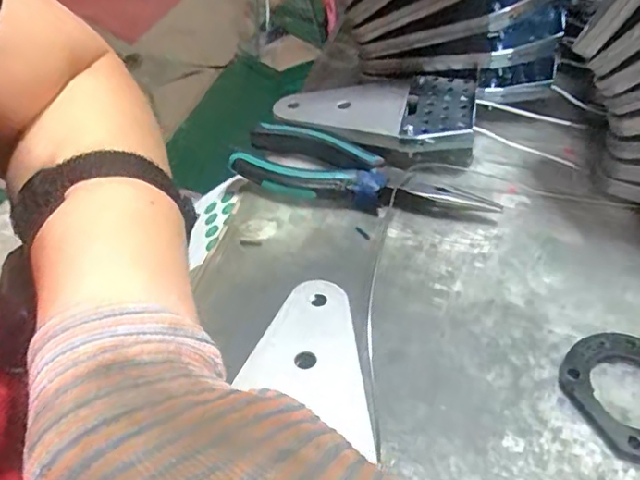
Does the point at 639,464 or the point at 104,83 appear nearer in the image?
the point at 639,464

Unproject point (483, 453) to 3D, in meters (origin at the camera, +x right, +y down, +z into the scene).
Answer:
(0.068, 0.089, 0.230)

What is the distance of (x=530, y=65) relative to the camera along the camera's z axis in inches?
14.17

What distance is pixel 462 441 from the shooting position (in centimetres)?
23.3

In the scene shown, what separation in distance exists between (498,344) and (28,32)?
26.5 centimetres

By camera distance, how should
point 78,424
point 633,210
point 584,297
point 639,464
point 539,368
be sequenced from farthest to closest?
point 633,210 > point 584,297 > point 539,368 > point 639,464 > point 78,424

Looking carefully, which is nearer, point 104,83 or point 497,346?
point 497,346

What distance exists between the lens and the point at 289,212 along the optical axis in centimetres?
32.5

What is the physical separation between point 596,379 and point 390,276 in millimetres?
108

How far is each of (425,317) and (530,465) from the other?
8.1cm

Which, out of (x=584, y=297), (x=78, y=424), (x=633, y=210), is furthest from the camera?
(x=633, y=210)

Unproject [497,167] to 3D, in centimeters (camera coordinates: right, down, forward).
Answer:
(11.4, -4.7, 35.2)

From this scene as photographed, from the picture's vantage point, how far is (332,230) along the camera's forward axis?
1.043 ft

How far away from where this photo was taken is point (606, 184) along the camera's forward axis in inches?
13.03

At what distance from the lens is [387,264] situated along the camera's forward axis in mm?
300

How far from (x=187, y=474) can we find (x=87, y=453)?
0.03 metres

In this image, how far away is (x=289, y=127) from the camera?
356 mm

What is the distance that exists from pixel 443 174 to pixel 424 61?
0.296 feet

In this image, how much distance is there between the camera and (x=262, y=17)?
1919 millimetres

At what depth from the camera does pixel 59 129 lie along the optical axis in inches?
10.34

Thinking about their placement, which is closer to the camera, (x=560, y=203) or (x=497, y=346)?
(x=497, y=346)

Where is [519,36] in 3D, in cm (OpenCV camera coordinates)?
(12.9, -13.1, 35.1)

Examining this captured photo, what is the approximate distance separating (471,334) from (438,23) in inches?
8.30
